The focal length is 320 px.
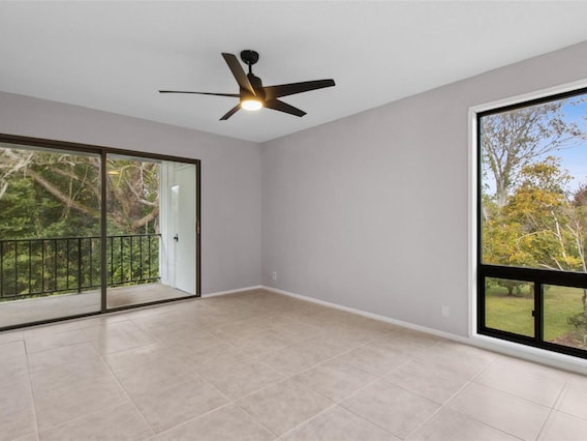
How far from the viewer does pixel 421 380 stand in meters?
2.46

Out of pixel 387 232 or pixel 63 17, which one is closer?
pixel 63 17

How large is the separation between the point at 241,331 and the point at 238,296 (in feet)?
5.51

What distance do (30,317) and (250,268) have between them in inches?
121

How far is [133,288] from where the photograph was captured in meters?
5.52

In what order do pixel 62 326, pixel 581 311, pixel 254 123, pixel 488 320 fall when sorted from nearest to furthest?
1. pixel 581 311
2. pixel 488 320
3. pixel 62 326
4. pixel 254 123

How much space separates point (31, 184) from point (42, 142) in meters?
0.62

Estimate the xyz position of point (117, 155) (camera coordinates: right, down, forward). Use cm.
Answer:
(-247, -91, 454)

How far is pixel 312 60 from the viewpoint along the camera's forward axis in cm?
290

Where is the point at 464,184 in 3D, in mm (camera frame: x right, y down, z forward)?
(1743, -362, 3199)

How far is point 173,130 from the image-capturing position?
4.90 meters

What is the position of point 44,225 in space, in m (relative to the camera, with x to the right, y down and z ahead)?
(-3.26, 0.06, 4.26)

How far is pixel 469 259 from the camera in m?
3.15

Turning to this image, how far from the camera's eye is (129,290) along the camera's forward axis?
17.7ft

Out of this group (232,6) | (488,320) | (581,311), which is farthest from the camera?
(488,320)

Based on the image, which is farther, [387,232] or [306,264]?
[306,264]

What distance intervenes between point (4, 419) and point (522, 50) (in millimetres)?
4671

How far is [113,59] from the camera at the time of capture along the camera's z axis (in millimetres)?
2915

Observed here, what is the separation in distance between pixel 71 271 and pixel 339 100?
433 cm

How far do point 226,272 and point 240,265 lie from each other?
0.94 feet

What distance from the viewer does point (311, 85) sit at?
2605mm

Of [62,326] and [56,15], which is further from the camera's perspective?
[62,326]

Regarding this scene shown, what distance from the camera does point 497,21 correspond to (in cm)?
229
